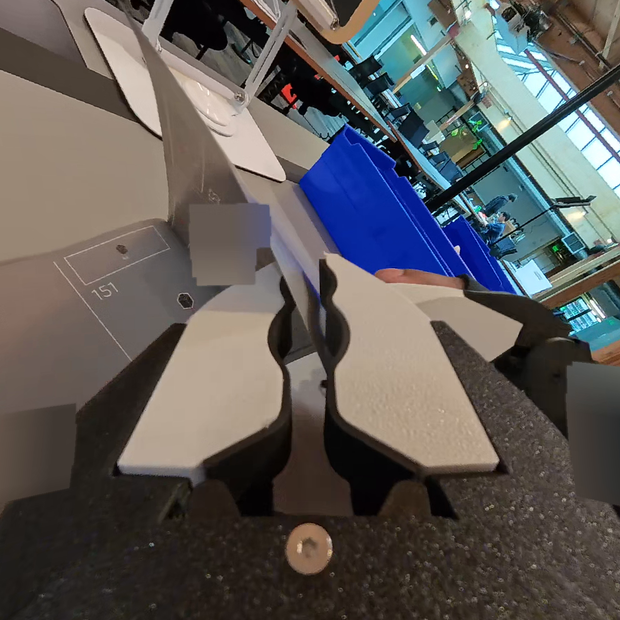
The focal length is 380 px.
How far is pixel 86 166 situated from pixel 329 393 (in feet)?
0.83

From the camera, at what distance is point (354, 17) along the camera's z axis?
0.46m

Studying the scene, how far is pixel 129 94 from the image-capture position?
0.32 m

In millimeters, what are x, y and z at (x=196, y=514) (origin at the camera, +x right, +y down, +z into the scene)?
(-17, 30, 59)

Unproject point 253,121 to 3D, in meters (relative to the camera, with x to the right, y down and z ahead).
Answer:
(-0.079, -0.268, 0.522)

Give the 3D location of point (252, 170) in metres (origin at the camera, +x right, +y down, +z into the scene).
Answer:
(-0.066, -0.163, 0.433)

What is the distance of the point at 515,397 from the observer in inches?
3.00

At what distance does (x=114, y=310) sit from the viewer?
196mm

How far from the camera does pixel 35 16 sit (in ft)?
0.94

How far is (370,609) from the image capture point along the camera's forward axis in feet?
0.15

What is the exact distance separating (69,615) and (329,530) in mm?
32

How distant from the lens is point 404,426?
2.80 inches

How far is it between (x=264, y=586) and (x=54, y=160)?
26.7 centimetres

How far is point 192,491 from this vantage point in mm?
62

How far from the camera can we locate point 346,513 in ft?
0.88
